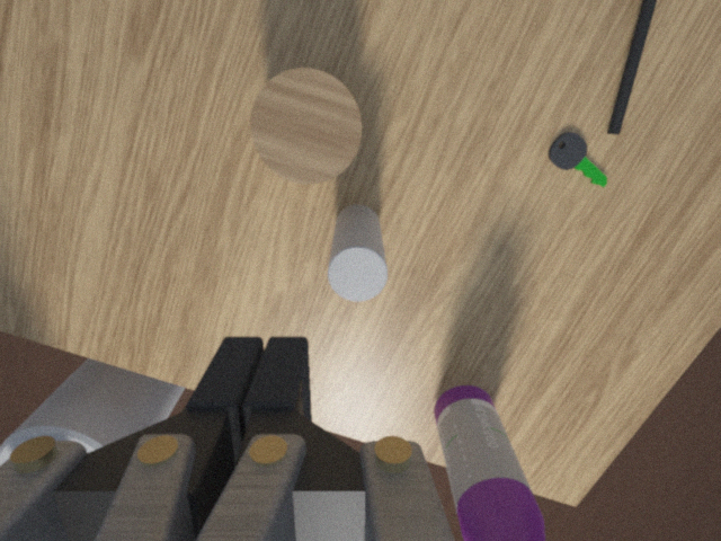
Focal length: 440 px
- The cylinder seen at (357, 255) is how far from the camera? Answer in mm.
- 194 mm
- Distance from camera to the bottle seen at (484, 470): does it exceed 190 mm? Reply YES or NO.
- YES
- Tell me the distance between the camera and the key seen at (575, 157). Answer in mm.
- 250 mm
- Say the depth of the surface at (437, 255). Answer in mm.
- 276 mm
